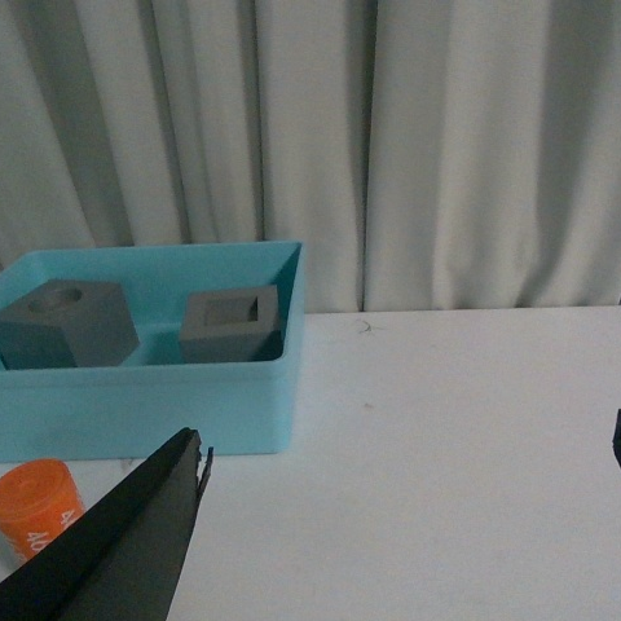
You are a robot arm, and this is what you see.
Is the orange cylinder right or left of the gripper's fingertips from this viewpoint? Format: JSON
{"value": "left"}
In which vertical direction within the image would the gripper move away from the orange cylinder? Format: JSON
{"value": "up"}
